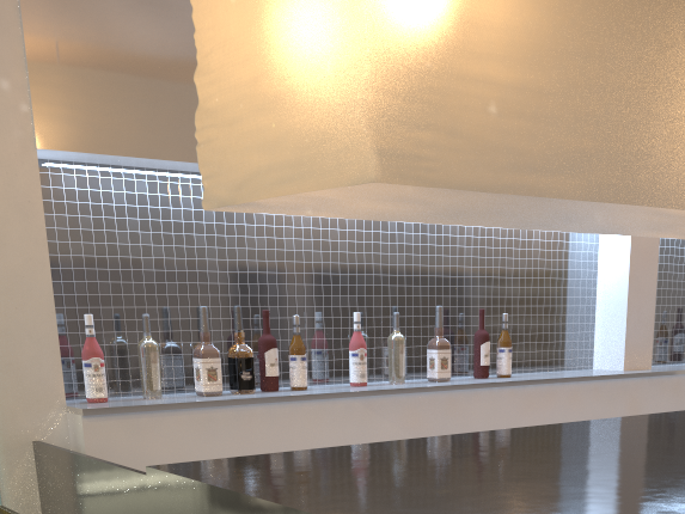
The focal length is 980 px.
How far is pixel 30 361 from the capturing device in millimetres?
2054

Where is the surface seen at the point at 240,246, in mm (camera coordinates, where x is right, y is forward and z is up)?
(-234, 2473, 14)

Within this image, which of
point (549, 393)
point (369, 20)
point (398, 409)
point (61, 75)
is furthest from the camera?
point (549, 393)

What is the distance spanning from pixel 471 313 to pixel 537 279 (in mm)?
270

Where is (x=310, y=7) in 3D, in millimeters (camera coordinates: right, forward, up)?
(-34, 1388, 279)

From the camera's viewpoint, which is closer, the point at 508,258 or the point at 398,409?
the point at 398,409

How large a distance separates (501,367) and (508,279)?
0.92 feet

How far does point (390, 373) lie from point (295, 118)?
50.3 inches

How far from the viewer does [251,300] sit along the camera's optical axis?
8.14 ft

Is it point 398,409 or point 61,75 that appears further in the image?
point 398,409

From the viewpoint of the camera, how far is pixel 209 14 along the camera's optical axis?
159 cm

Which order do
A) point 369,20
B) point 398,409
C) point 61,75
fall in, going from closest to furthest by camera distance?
1. point 369,20
2. point 61,75
3. point 398,409

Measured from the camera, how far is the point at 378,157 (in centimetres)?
127

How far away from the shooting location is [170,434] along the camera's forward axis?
2.11 metres

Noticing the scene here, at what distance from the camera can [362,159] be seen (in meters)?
1.29

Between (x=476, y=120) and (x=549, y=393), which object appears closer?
(x=476, y=120)

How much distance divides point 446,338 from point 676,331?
100 centimetres

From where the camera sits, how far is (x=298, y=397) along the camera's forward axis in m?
2.28

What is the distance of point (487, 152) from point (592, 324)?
1.89 m

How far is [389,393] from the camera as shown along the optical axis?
7.95ft

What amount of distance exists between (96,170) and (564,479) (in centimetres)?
131

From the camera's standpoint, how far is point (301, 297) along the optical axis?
2558 millimetres

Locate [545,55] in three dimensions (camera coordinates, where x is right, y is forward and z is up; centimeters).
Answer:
(27, 144, 24)
